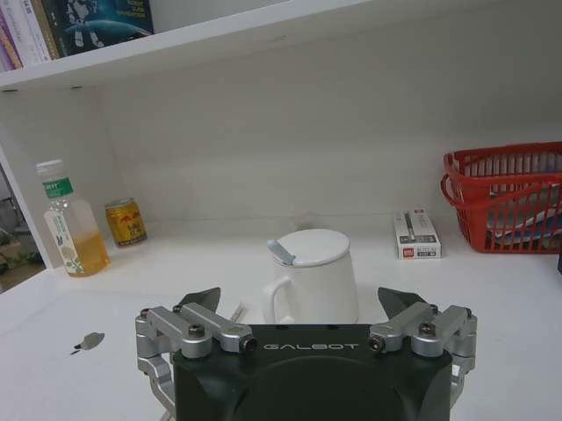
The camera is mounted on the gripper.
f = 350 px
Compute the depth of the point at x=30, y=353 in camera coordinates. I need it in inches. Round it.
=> roughly 16 in
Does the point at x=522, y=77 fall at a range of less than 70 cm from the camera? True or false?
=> true
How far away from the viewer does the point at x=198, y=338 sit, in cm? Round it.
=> roughly 13 cm
